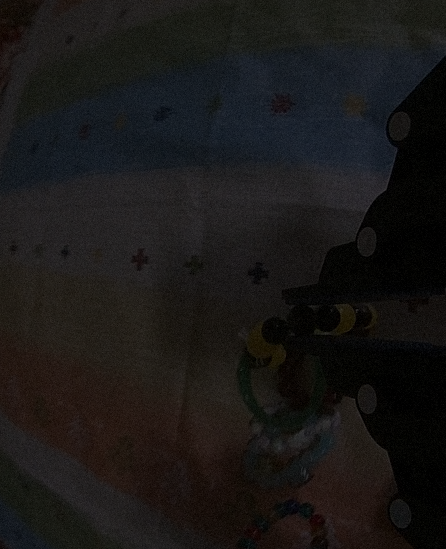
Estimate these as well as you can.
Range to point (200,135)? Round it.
30cm
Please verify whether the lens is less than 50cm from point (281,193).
Yes
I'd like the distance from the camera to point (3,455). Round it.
43cm
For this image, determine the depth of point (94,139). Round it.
37cm
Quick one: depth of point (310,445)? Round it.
23cm
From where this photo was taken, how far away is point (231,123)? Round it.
29cm
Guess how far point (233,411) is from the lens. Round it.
27cm
